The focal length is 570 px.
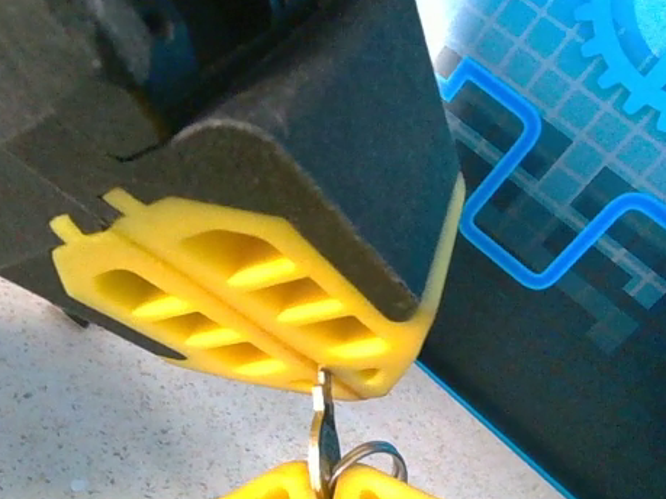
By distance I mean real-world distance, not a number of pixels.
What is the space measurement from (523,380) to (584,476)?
13.2 centimetres

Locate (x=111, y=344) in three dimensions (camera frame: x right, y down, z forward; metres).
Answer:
(-0.157, 0.067, 0.394)

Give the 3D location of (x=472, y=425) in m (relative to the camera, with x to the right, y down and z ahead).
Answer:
(0.153, 0.194, 0.617)

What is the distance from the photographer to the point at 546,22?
60.3 cm

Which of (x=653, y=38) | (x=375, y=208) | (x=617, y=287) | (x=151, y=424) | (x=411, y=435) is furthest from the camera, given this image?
(x=617, y=287)

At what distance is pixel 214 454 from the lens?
1.208ft

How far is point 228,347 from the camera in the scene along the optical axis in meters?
0.094

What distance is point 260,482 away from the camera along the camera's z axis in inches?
3.17

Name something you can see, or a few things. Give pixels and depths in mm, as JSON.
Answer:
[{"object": "key", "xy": [319, 427], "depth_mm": 89}]

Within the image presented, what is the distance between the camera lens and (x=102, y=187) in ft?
0.188

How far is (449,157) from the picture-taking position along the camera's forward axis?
0.090 meters

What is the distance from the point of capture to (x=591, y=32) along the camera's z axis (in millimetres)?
589

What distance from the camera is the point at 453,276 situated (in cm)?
67.7

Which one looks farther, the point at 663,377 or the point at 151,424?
the point at 663,377

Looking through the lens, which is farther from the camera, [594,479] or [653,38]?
[594,479]

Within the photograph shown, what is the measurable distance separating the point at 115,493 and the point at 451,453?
0.347 m

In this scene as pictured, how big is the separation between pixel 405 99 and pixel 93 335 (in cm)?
36.8

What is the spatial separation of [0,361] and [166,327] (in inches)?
11.86
